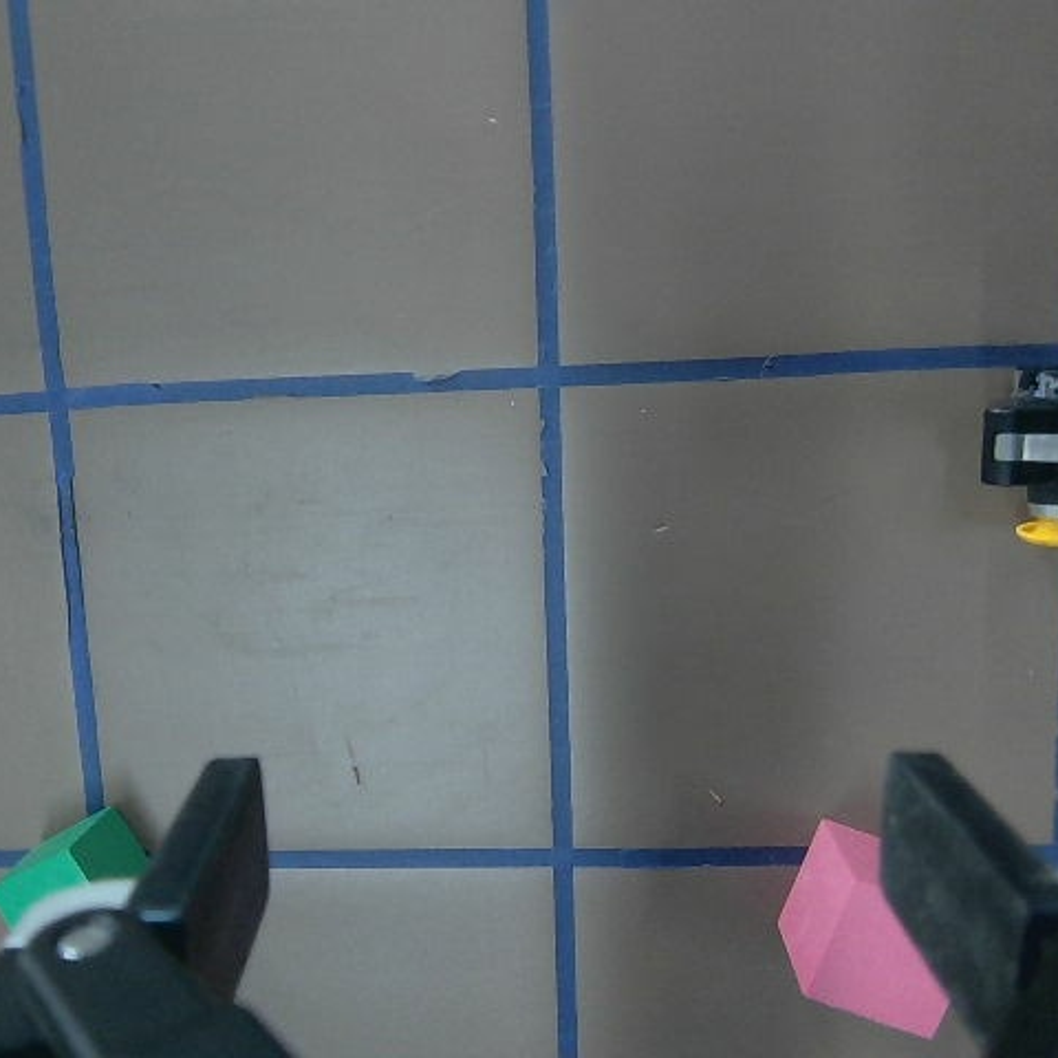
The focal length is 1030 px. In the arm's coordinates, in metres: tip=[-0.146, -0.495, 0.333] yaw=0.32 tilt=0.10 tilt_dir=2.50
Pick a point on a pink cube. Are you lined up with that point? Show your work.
Pink cube: pixel (856, 957)
Where the gripper would land: (580, 521)
Gap right in the image ≈ 0.118 m
Gap up in the image ≈ -0.184 m
Image right, in the arm's axes = (cos(yaw), sin(yaw)) = (cos(0.32), sin(0.32)) = (0.949, 0.315)
Image up, in the arm's axes = (-sin(yaw), cos(yaw)) = (-0.315, 0.949)
Move = gap right × image right + gap up × image up = 0.118 × (0.949, 0.315) + (-0.184) × (-0.315, 0.949) = (0.170, -0.137) m
Goal = tip + move = (-0.146, -0.495) + (0.170, -0.137) = (0.024, -0.632) m
Length of the move = √(0.170² + (-0.137)²) = 0.218 m
Lined up (within 0.02 m)? 0.218 ≥ 0.02, so no
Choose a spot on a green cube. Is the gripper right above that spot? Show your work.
Green cube: pixel (95, 849)
Where the gripper would land: (580, 521)
Gap right in the image ≈ -0.237 m
Gap up in the image ≈ -0.159 m
Image right, in the arm's axes = (cos(yaw), sin(yaw)) = (cos(0.32), sin(0.32)) = (0.949, 0.315)
Image up, in the arm's axes = (-sin(yaw), cos(yaw)) = (-0.315, 0.949)
Move = gap right × image right + gap up × image up = -0.237 × (0.949, 0.315) + (-0.159) × (-0.315, 0.949) = (-0.175, -0.226) m
Goal = tip + move = (-0.146, -0.495) + (-0.175, -0.226) = (-0.321, -0.721) m
Length of the move = √((-0.175)² + (-0.226)²) = 0.286 m
Lined up (within 0.02 m)? 0.286 ≥ 0.02, so no
